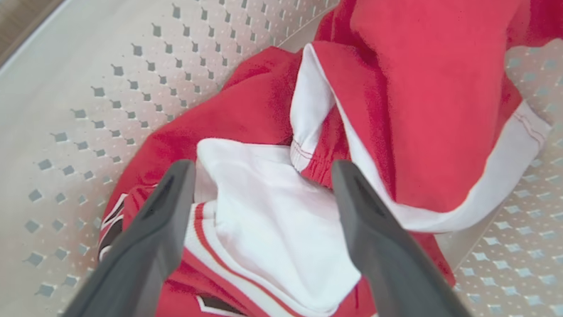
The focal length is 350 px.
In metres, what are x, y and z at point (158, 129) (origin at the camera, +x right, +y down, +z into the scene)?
(-0.080, -0.019, 0.223)

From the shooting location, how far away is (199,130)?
21.3 centimetres

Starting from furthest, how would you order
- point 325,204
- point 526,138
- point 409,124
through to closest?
point 526,138 > point 325,204 > point 409,124

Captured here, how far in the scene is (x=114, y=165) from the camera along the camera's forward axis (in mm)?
210

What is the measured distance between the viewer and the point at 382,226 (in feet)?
0.257

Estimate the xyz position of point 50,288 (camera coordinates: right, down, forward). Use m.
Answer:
(-0.101, 0.057, 0.148)

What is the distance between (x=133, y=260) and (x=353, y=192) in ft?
0.177

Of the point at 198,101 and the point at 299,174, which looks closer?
the point at 299,174

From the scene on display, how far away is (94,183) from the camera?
19.8cm

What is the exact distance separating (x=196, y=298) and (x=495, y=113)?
16.6cm

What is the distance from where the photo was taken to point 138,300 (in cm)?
6.8

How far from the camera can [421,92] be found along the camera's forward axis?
0.152m

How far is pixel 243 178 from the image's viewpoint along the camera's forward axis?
0.174 m

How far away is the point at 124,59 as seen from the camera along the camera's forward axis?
0.537 feet

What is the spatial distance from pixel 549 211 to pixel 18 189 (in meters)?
0.268

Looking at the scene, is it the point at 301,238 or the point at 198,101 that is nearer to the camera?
the point at 301,238
